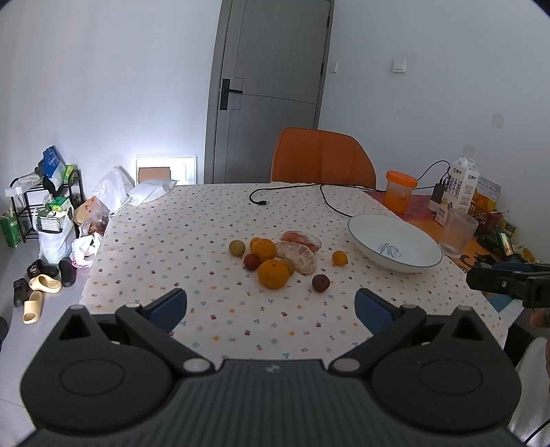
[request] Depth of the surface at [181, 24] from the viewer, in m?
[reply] 1.25
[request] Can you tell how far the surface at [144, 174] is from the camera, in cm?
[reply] 166
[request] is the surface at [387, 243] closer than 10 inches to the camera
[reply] Nope
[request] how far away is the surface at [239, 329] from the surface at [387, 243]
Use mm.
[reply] 367
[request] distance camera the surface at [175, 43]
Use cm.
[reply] 132
